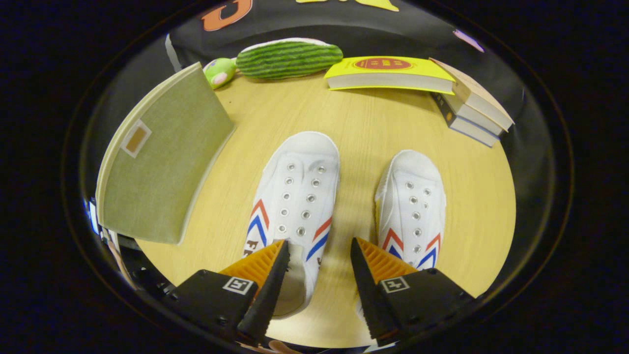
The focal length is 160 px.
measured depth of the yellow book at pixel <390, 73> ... 21.8 centimetres
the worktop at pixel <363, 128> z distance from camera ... 24.9 centimetres
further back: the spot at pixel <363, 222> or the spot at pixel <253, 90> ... the spot at pixel <253, 90>
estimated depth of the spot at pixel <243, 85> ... 36.1 centimetres
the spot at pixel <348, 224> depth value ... 17.7 centimetres
